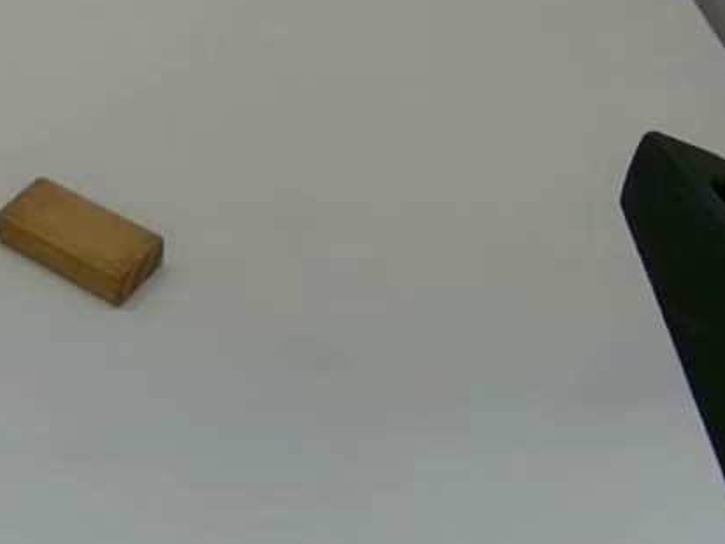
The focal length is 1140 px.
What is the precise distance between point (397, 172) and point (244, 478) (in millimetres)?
164

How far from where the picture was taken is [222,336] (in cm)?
38.2

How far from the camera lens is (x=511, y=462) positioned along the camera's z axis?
14.37 inches

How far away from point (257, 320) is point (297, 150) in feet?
0.323

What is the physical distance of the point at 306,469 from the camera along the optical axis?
1.144 feet

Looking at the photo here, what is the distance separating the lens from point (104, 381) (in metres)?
0.359

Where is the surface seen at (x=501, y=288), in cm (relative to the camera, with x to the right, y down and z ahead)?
(4.5, 0.5, 42.1)

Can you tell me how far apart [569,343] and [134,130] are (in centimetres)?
18.5

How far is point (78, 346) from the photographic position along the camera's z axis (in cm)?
36.8

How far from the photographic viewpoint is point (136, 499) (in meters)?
0.330

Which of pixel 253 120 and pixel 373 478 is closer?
pixel 373 478

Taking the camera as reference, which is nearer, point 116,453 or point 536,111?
point 116,453

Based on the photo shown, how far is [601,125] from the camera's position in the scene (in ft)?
1.652

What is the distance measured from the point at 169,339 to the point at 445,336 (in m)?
0.092

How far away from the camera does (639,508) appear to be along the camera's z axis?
1.183ft

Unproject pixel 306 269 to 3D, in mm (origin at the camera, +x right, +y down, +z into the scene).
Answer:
(-22, -1, 413)

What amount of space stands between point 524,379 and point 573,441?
0.026 metres

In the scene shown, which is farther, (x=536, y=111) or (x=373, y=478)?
(x=536, y=111)

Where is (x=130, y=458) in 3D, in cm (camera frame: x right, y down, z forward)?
(-7.0, 5.7, 34.0)

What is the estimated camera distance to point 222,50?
20.09 inches

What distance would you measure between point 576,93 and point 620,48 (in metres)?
0.049
